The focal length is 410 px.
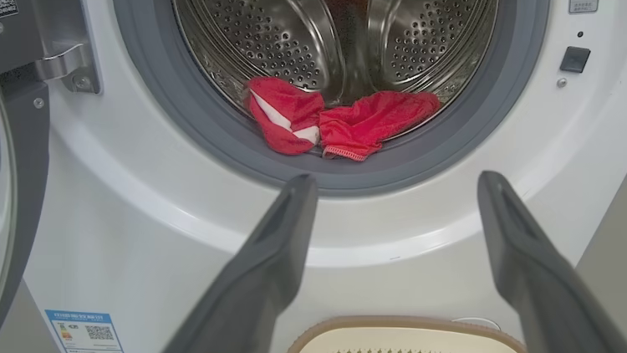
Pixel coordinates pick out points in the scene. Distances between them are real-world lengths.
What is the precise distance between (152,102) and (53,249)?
0.190m

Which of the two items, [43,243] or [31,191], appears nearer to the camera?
[31,191]

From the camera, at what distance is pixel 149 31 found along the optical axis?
314mm

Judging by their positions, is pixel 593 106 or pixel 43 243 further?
pixel 43 243

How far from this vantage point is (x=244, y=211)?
16.65 inches

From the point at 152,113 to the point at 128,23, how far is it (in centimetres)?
7.6

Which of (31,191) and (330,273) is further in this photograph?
(330,273)

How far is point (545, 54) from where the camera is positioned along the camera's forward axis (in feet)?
1.001

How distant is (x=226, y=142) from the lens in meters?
0.381

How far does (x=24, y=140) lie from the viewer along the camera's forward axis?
29.8cm

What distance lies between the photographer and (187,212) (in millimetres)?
422

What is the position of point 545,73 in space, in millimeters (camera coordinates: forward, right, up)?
(315, 197, 86)

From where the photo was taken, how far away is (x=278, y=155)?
0.418 meters

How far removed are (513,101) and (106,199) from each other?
36.6 centimetres

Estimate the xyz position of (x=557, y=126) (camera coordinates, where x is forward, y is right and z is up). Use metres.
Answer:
(0.345, 0.225, 0.043)

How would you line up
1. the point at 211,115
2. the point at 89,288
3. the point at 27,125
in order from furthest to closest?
the point at 89,288
the point at 211,115
the point at 27,125

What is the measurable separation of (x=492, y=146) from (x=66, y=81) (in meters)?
0.359

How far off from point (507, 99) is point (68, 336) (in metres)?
0.543

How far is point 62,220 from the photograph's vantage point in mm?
413

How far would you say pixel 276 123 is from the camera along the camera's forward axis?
1.357ft

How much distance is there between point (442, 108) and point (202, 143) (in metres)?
0.235

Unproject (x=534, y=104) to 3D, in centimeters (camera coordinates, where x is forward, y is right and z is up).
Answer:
(33.5, 19.7, 6.1)

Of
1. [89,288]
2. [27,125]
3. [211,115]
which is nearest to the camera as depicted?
[27,125]
